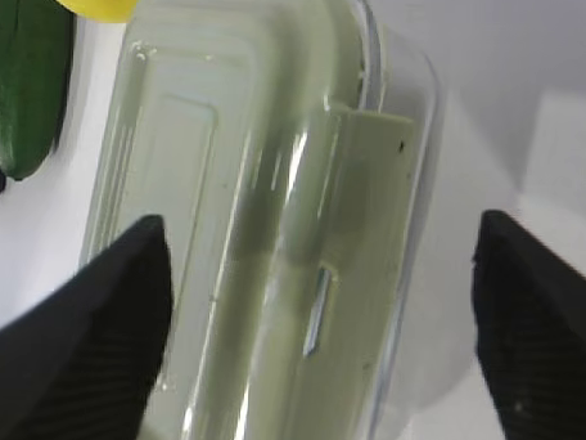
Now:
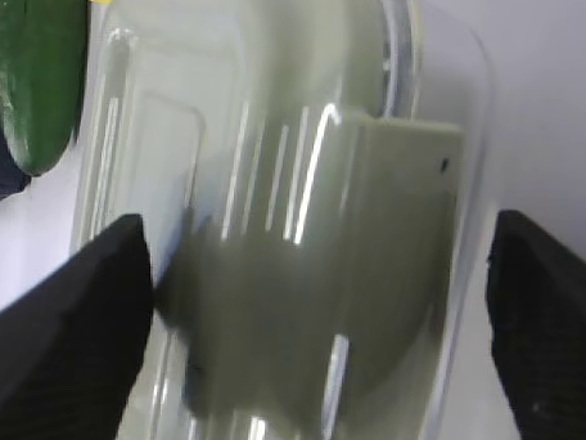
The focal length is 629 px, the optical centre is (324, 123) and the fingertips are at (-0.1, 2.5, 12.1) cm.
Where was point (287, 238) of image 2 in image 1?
[286, 198]
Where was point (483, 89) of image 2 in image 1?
[431, 96]
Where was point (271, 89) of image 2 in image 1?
[276, 91]
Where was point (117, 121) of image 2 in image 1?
[134, 119]
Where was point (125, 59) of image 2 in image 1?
[143, 67]
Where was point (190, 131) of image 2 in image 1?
[206, 124]
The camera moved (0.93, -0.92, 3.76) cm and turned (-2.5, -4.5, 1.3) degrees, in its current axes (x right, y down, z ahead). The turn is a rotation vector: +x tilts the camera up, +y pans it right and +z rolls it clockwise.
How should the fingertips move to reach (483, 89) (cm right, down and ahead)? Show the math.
Match in image 1: (431, 96)
Lens distortion: small
Corrected for the turn = (431, 96) rotated by (2.5, 4.5, -1.3) degrees = (482, 65)
Shift in y = 65 - 89 = -24 px
Pixels from centre = 65 - 123 = -58 px
Depth = (focal length * move down - pixels from centre * move ahead) / shift = (629 * (-0.92) - (-58) * 3.76) / (-24) = (-578.68 - (-218.08)) / (-24) = -360.6 / (-24) = 15.0 cm
Right of the camera = (x - centre x) * depth / focal length = (483 - 324) * 15.0 / 629 = 3.8 cm
Down from the camera = (y - centre y) * depth / focal length = (89 - 123) * 15.0 / 629 = -0.8 cm
Offset = (right, down, depth) - fingertips = (3.8, -0.8, 15.0) - (-0.1, 2.5, 12.1) = (3.9, -3.3, 2.9) cm
Is that point where the fingertips would close? no
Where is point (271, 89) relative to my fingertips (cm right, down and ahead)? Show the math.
Match in image 1: (276, 91)
Lens distortion: small
Corrected for the turn = (276, 91) rotated by (2.5, 4.5, -1.3) degrees = (324, 64)
Shift in x = 324 - 271 = 53 px
Pixels from centre = 324 - 324 = 0 px
Depth = (focal length * move right - pixels from centre * move ahead) / shift = (629 * 0.93 - 0 * 3.76) / 53 = (584.97 - 0) / 53 = 584.97 / 53 = 11.0 cm
Right of the camera = (x - centre x) * depth / focal length = (271 - 324) * 11.0 / 629 = -0.9 cm
Down from the camera = (y - centre y) * depth / focal length = (89 - 123) * 11.0 / 629 = -0.6 cm
Offset = (right, down, depth) - fingertips = (-0.9, -0.6, 11.0) - (-0.1, 2.5, 12.1) = (-0.8, -3.1, -1.1) cm
Is that point where the fingertips would close? no
